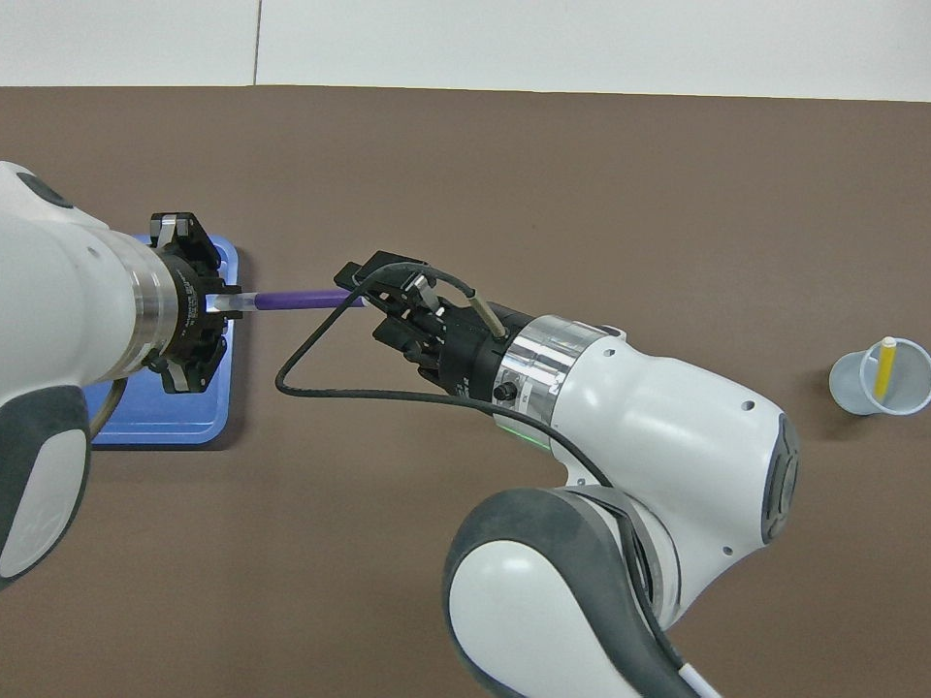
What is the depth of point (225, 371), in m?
0.85
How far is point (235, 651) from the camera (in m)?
0.82
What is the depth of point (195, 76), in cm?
93.3
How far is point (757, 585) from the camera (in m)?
0.84
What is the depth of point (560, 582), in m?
0.30
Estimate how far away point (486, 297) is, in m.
0.89
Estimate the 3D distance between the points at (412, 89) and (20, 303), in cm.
74.7
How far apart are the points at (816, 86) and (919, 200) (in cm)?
21.5
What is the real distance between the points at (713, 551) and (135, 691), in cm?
79.5
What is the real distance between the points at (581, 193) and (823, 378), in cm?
41.0
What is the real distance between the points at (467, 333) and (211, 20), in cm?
78.2
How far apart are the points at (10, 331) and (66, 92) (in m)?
0.87
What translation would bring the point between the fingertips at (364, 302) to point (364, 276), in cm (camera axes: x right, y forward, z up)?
2.0, -8.1, 1.3
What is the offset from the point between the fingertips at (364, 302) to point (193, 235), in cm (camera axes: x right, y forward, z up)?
-10.9, -6.5, 4.5
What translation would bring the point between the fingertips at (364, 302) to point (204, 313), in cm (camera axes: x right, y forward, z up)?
-7.9, -11.0, -1.5
